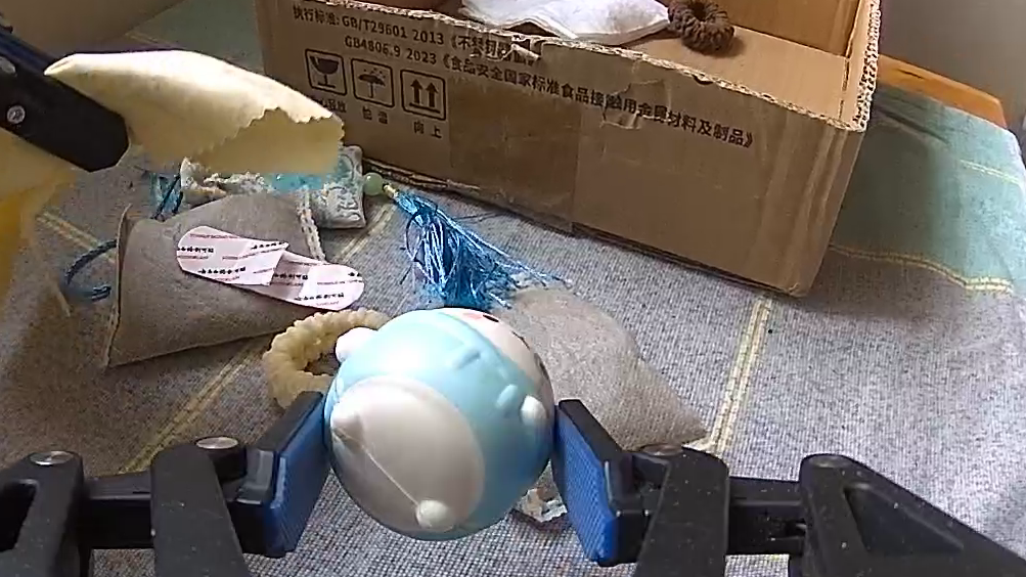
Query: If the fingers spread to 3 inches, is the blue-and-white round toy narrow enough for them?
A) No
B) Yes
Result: B)
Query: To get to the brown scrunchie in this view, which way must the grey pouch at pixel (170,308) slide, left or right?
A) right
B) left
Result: A)
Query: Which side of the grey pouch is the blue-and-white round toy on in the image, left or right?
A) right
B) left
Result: A)
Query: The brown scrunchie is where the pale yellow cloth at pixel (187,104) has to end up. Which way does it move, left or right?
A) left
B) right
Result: B)
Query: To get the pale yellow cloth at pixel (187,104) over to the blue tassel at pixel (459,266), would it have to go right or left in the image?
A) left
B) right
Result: B)
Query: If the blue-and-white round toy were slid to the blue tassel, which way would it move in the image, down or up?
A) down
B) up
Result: B)
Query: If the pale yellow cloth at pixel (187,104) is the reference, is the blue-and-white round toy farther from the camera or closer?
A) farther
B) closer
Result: B)
